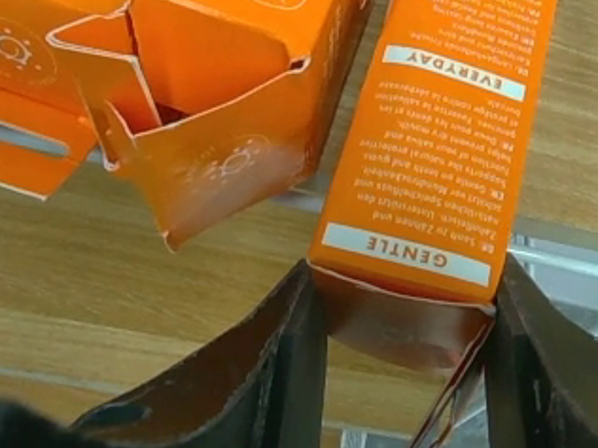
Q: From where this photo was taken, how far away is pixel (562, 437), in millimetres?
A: 72 millimetres
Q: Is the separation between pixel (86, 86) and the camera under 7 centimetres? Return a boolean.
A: False
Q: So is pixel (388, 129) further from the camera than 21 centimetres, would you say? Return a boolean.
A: False
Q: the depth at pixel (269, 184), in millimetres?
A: 145 millimetres
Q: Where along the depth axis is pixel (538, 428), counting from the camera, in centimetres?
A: 8.6 centimetres
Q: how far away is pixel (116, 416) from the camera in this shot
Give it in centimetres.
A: 7.7 centimetres
